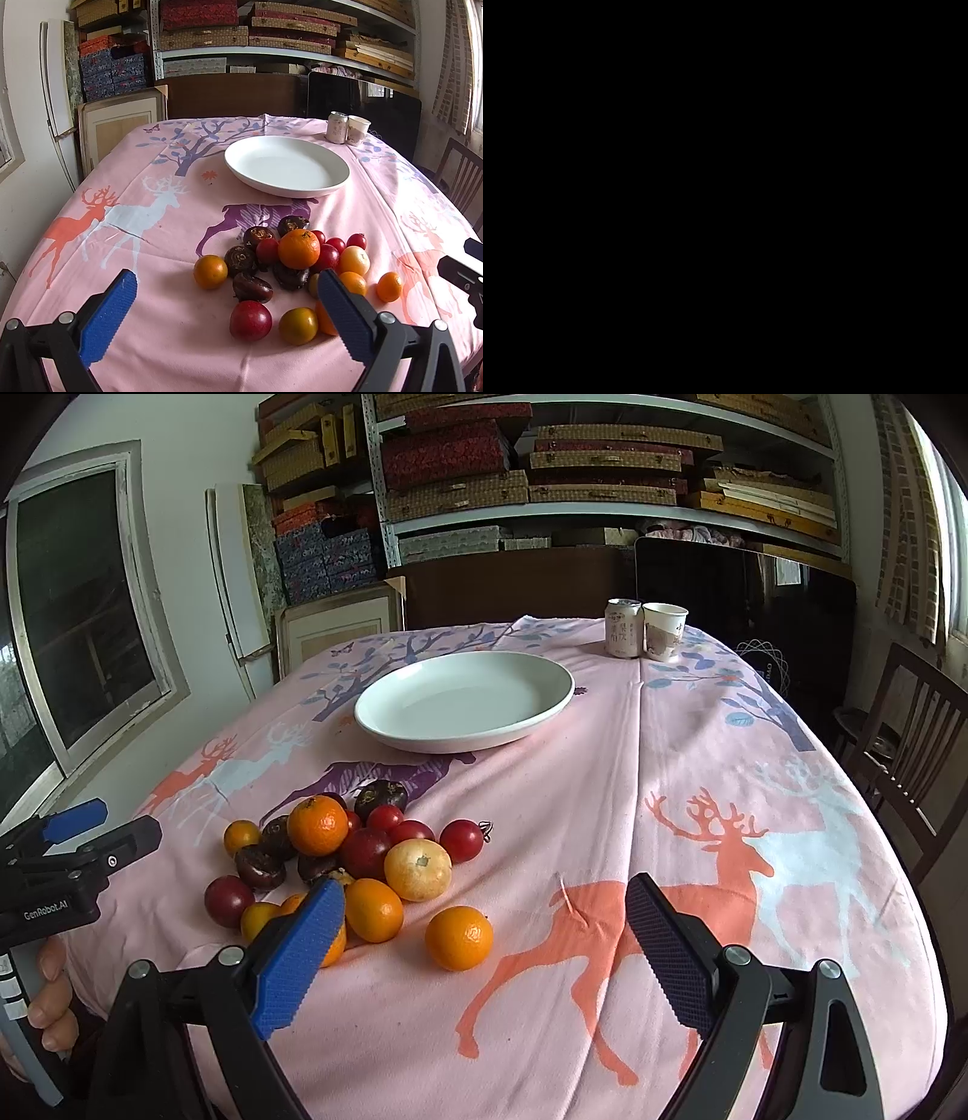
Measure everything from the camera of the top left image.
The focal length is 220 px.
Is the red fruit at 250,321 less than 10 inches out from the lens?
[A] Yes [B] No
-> A
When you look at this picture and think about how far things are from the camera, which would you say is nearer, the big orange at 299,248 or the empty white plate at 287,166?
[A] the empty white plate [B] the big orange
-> B
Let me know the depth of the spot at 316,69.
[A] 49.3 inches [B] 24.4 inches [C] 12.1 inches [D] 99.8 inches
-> A
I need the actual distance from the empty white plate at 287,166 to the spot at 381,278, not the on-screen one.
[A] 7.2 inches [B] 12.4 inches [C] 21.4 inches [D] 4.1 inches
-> B
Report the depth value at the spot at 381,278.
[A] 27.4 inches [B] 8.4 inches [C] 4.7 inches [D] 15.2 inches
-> B
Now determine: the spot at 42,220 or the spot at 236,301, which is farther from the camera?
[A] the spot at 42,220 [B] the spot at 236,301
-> A
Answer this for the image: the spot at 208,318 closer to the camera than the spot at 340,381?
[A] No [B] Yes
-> A
